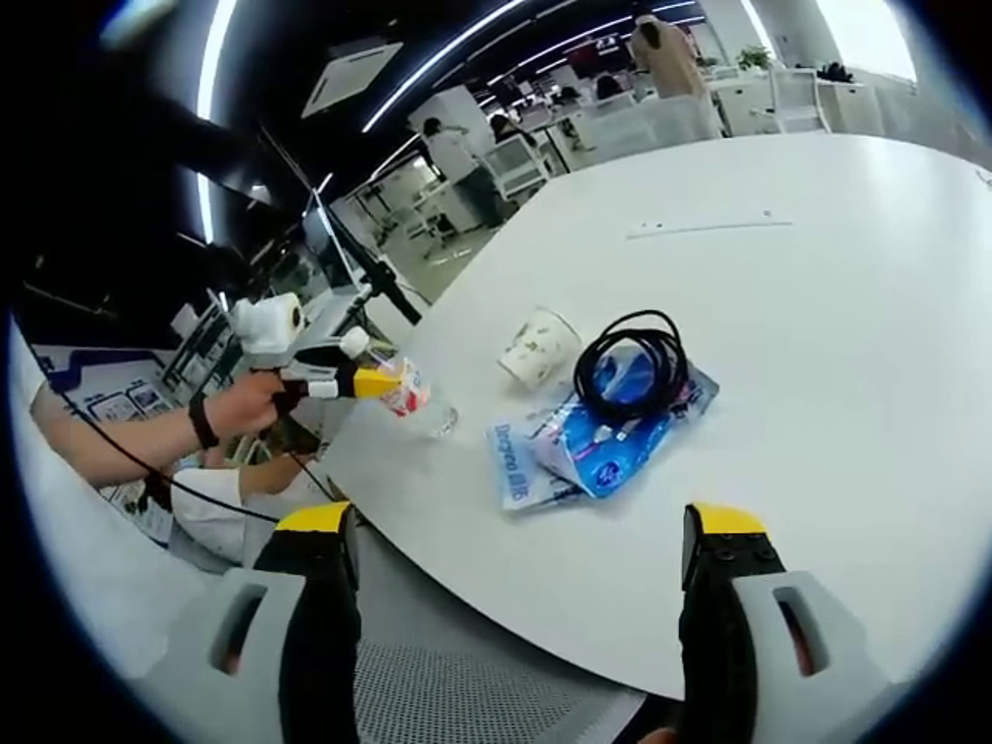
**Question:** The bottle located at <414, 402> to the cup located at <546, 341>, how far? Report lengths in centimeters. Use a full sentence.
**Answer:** A string stretched from the bottle located at <414, 402> to the cup located at <546, 341> would measure 16.0 centimetres.

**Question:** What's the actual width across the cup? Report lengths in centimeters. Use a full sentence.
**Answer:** The cup has a width of 5.7 centimetres.

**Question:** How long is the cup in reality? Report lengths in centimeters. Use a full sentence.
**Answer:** The object referred to as the cup is roughly 8.3 centimetres long.

